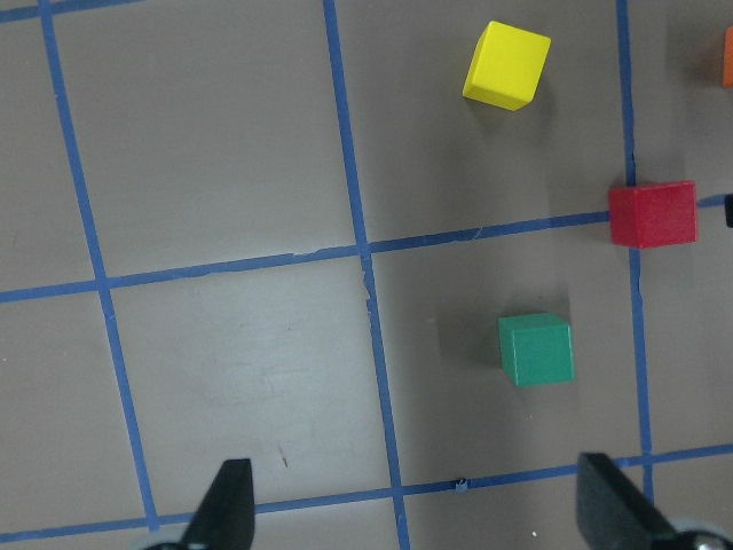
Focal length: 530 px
How far ahead of the fingertips, along the approach axis, is the red block at <653, 217> in cm?
Answer:
27.1 cm.
What's the lateral misalignment of the red block at <653, 217> relative to the jaws in cm?
Answer:
21.4 cm right.
wrist camera vertical offset from the gripper's centerline to the red block at <653, 217>
Answer in cm.
Answer:
7.7 cm up.
